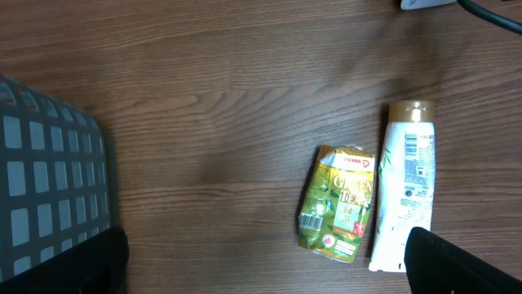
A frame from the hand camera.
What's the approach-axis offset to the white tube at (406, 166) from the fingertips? About 7.7 in along the axis.
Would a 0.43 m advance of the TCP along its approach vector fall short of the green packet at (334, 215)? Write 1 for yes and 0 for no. 0
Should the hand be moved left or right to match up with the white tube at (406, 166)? Right for the white tube at (406, 166).
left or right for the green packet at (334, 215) Right, that's it.
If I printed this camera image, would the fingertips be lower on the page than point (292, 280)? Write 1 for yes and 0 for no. 0.
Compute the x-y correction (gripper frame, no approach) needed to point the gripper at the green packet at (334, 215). Move 3.4 in to the right and 5.3 in down.
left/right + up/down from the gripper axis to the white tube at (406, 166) The in-plane displacement from the gripper axis to the white tube at (406, 166) amounts to 6.6 in to the right and 3.2 in down.
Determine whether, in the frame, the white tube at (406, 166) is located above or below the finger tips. The white tube at (406, 166) appears above the finger tips in the frame.
